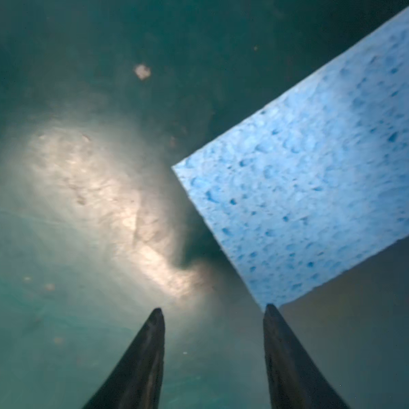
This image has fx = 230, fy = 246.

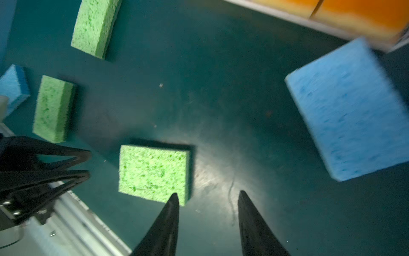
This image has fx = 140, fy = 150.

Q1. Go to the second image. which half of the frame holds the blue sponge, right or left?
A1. Right

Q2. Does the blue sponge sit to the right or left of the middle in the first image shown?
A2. Right

